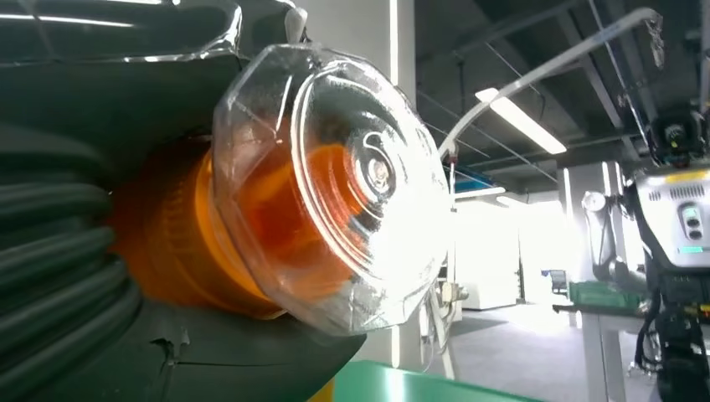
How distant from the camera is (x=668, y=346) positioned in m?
1.095

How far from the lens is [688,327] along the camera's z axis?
3.520 feet

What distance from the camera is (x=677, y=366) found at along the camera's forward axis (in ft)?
3.517

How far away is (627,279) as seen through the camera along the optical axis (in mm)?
1344
